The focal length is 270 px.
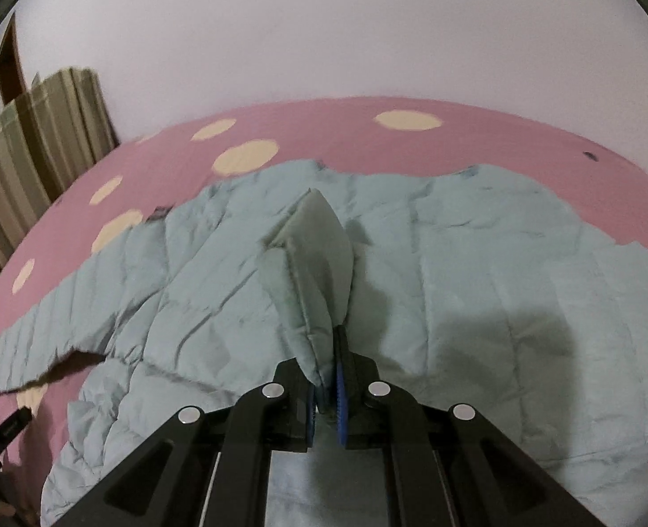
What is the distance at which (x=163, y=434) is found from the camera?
52mm

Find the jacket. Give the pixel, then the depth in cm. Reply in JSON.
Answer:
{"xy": [478, 291], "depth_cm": 16.0}

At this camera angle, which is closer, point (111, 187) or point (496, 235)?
point (496, 235)

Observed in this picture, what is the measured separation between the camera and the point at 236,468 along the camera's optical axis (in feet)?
0.15

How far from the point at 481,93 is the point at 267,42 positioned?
0.48 m

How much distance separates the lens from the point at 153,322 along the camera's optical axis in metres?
0.17

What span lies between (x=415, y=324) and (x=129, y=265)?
25.3 cm

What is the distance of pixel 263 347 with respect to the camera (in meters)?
0.15

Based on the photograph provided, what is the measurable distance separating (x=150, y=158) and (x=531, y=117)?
846 mm

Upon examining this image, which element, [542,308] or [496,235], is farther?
[496,235]

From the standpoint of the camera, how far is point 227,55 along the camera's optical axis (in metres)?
0.49

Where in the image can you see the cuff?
[318, 273]

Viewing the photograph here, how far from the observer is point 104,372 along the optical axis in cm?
14.1

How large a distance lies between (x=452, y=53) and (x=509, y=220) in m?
0.42

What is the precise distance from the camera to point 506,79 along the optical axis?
1.171 ft

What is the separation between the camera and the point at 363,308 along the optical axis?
0.16m

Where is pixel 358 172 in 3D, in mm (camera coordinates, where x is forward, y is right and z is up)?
(299, 40, 105)

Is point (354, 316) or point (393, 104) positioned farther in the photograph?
point (393, 104)

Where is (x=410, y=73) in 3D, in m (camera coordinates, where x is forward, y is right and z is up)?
(0.435, 0.177, 0.390)
